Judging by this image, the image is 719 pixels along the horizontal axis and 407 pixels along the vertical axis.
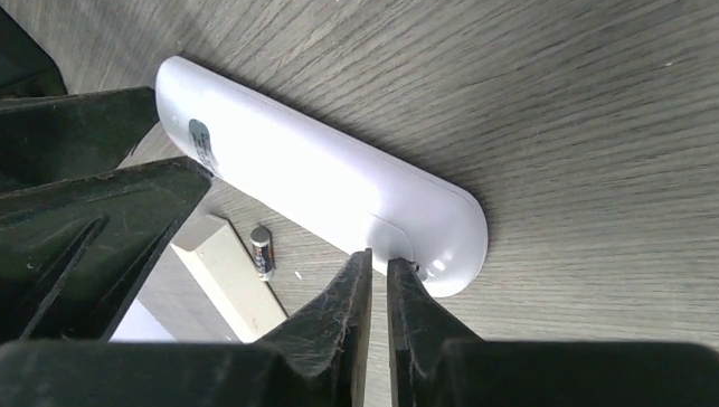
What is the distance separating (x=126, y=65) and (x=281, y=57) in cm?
11.9

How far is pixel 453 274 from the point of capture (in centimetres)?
14.4

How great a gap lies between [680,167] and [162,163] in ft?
0.505

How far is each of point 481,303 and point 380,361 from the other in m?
0.120

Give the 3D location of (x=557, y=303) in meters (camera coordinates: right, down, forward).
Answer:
(0.063, 0.032, 0.148)

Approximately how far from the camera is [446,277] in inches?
5.70

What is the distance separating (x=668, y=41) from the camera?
85 mm

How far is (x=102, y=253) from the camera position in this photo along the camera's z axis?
0.169 meters

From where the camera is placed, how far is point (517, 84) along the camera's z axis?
0.111m

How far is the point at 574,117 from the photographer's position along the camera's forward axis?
0.348ft

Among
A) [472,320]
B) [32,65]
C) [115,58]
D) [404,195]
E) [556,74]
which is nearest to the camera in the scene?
[556,74]

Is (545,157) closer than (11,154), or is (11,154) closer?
(545,157)

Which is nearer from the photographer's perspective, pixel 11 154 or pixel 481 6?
pixel 481 6

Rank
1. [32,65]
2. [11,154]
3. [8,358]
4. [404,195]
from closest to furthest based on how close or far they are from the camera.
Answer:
[8,358] < [404,195] < [11,154] < [32,65]

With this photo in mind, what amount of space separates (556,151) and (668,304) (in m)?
0.052

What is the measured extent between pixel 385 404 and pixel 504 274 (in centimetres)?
20.1

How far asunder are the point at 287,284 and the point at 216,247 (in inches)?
1.83

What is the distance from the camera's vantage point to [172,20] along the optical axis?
0.189m

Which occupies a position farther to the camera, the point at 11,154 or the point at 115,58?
the point at 115,58

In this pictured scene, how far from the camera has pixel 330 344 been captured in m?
0.079

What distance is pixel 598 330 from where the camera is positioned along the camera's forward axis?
144 mm

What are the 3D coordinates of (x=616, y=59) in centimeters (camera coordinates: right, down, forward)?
(5.1, -2.8, 9.3)

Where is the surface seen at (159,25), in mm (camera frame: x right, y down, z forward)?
(-79, -71, 197)
